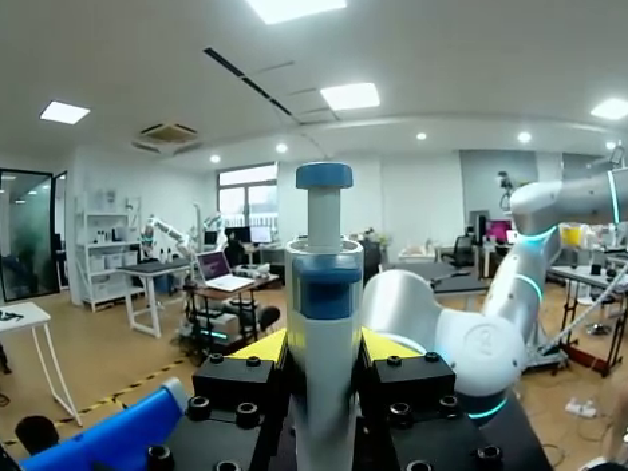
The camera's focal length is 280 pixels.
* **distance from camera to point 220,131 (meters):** 3.9
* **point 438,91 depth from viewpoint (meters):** 2.7
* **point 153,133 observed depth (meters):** 3.5
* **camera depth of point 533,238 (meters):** 0.4
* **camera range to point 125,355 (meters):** 2.1
